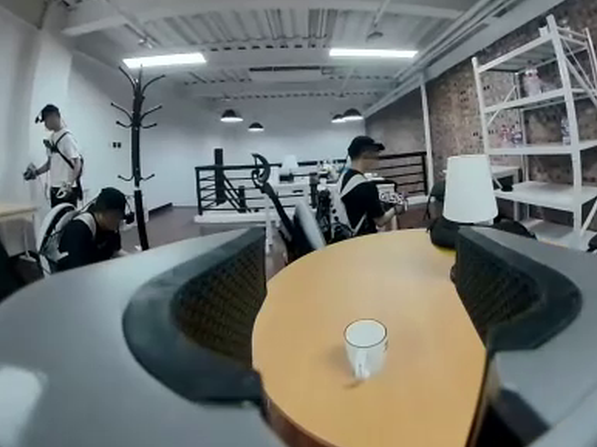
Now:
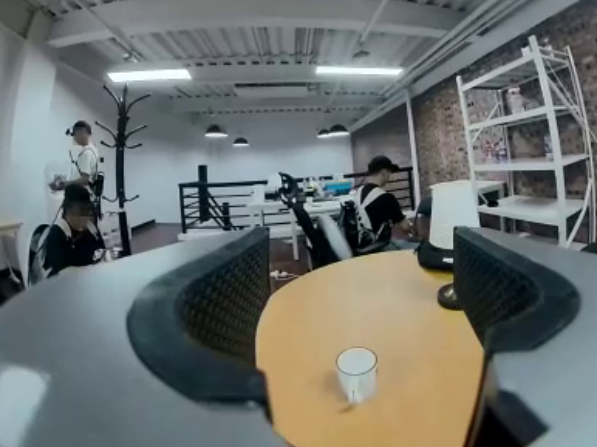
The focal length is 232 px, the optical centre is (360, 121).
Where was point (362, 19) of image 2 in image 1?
[376, 0]
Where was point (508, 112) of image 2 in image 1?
[524, 94]
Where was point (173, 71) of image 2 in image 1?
[188, 56]
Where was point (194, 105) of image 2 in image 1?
[209, 91]
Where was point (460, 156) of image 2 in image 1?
[474, 141]
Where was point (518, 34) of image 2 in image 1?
[536, 16]
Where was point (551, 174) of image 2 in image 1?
[567, 158]
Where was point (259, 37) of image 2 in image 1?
[272, 20]
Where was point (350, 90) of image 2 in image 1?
[364, 74]
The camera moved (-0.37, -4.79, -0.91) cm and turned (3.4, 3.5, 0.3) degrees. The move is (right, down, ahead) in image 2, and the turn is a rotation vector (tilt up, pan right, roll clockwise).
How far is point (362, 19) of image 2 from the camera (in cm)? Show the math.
Same point in image 1: (376, 0)
Lens distortion: too large to triangulate
Estimated depth ≈ 223.5 cm
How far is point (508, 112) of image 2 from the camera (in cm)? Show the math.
Same point in image 1: (524, 94)
Lens distortion: too large to triangulate
Estimated depth ≈ 235.7 cm
